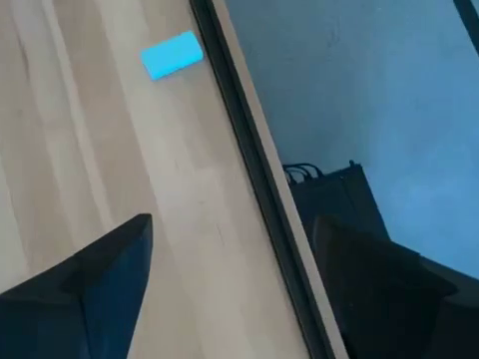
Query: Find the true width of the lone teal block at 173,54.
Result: 3.4 centimeters
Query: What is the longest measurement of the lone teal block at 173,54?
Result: 6.3 centimeters
